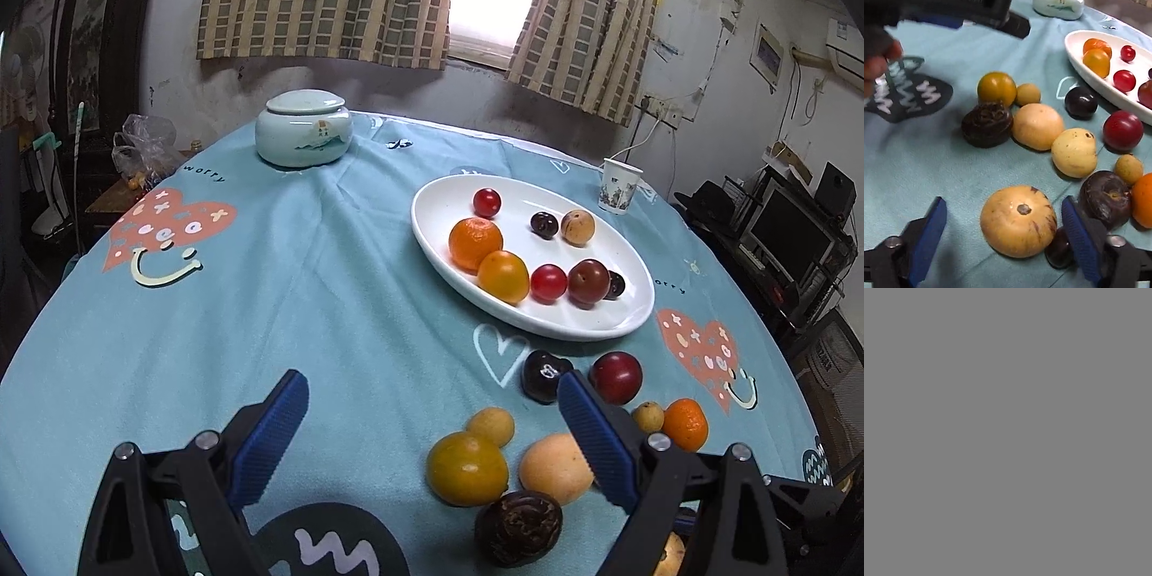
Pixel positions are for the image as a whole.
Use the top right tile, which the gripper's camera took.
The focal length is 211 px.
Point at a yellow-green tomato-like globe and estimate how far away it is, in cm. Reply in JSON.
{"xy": [996, 89], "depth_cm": 18.8}
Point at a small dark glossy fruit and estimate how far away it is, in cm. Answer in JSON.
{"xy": [1059, 251], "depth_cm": 11.1}
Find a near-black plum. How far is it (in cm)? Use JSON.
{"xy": [1081, 102], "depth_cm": 20.2}
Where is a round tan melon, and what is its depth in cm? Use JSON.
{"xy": [1019, 226], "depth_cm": 10.8}
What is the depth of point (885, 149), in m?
0.164
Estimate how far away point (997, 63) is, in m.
0.267
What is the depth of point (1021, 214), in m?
0.110
